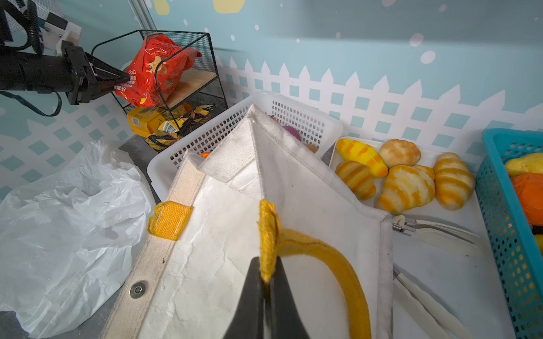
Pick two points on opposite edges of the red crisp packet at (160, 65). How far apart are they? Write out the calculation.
True size ≈ 15.7 cm
Edge pixels: (136, 106), (175, 43)
Apparent size = sqrt((175 - 136)^2 + (106 - 43)^2) = 74 px
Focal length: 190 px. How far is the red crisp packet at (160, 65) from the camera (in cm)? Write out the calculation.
Distance = focal length * true size / apparent size = 190 * 15.7 / 74 = 40.3 cm
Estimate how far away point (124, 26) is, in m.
0.614
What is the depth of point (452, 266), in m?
0.300
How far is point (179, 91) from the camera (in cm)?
45.0
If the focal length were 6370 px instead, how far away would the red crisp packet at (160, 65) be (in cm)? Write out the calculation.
Distance = focal length * true size / apparent size = 6370 * 15.7 / 74 = 1351.5 cm
